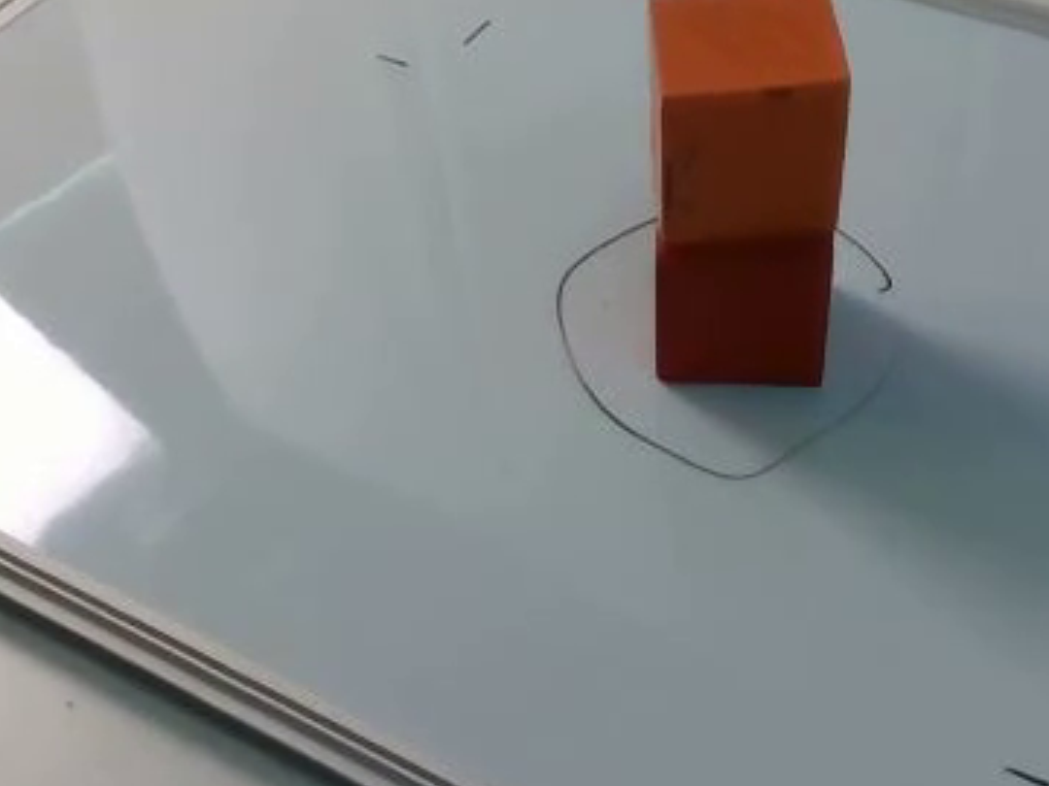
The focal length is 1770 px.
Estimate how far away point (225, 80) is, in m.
0.652
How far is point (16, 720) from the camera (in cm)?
47.3
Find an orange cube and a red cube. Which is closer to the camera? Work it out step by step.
Orange cube: at (750, 74), depth ≈ 45.8 cm
Red cube: at (744, 304), depth ≈ 50.5 cm
Comparison: 45.8 < 50.5
Closer: orange cube
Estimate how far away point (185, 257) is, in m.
0.587
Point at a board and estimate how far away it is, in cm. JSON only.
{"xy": [1003, 671], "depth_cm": 45.9}
